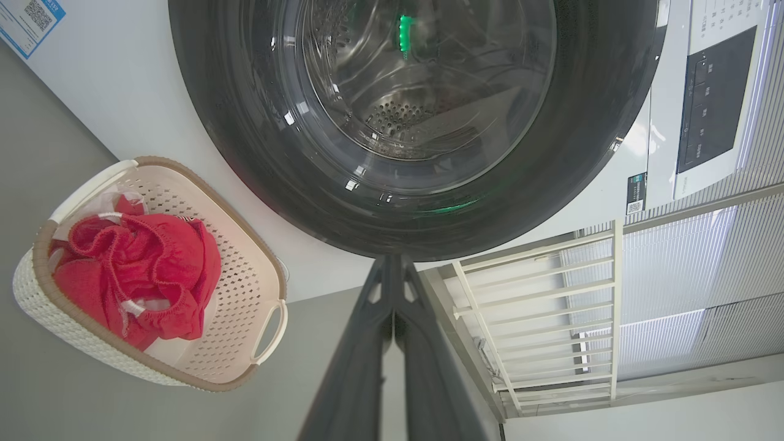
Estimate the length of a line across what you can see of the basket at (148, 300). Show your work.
Real size ≈ 23.3 cm
Edge pixels: (103, 361), (224, 200)
Apparent size = √((224 − 103)² + (361 − 200)²) = 201 px
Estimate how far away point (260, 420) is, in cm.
53.2
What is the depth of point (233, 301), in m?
0.50
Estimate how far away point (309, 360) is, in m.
0.70
